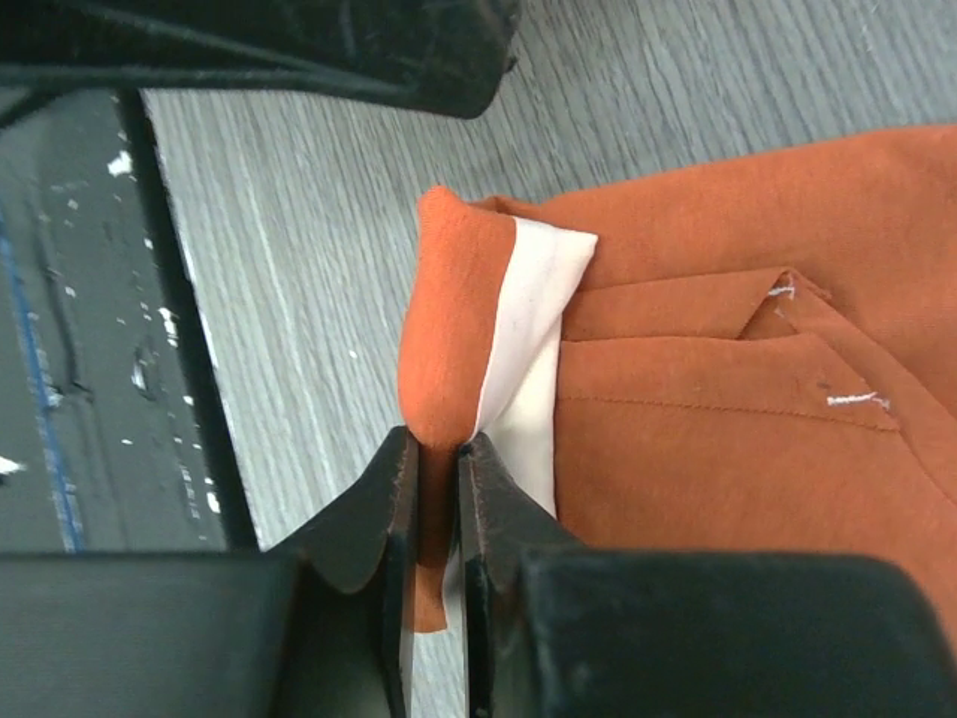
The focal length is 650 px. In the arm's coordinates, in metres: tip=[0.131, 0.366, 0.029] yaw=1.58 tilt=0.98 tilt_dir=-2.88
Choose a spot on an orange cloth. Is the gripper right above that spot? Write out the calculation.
Orange cloth: at (847, 415)
Going straight down, the gripper lands at: (450, 443)
Gap right in the picture: about 0.084 m
Gap up in the picture: about 0.007 m
Picture right, in the arm's axes = (cos(yaw), sin(yaw)) = (cos(1.58), sin(1.58)) = (-0.009, 1.000)
Picture up, in the arm's axes = (-sin(yaw), cos(yaw)) = (-1.000, -0.009)
Move = gap right * picture right + gap up * picture up = 0.084 * (-0.009, 1.000) + 0.007 * (-1.000, -0.009) = (-0.008, 0.084) m
Target = tip + move = (0.131, 0.366) + (-0.008, 0.084) = (0.123, 0.450) m
Distance to move = sqrt((-0.008)^2 + 0.084^2) = 0.084 m
Lined up (within 0.02 m)? 0.084 >= 0.02, so no
